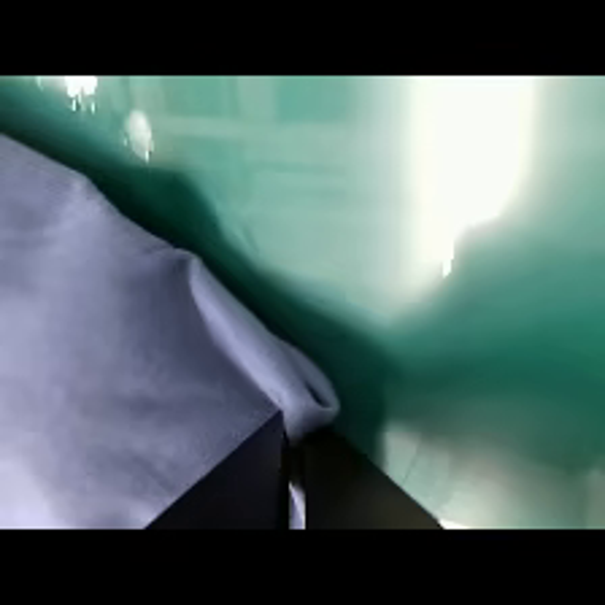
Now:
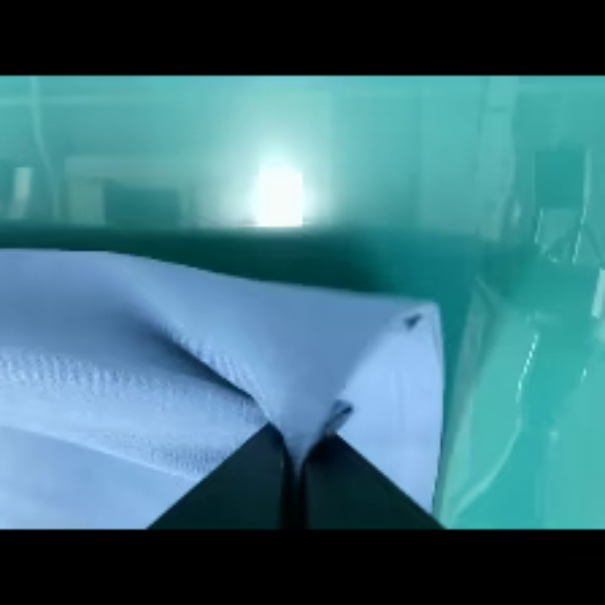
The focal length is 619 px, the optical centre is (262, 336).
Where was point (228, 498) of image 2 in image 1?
on the gripper
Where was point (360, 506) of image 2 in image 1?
on the gripper
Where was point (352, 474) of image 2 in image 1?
on the gripper
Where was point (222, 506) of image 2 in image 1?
on the gripper
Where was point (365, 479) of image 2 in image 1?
on the gripper
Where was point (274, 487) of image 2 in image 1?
on the gripper
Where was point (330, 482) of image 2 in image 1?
on the gripper
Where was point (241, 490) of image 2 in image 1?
on the gripper
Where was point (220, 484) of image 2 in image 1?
on the gripper
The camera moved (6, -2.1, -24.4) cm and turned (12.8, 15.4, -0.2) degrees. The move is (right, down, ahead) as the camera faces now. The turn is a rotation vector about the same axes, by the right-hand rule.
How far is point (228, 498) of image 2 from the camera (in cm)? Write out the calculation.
In image 1: it moves with the camera, so can't triangulate
Depth by eye ~ 11.4 cm
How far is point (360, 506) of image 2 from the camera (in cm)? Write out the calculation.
In image 1: it moves with the camera, so can't triangulate
Depth by eye ~ 11.0 cm
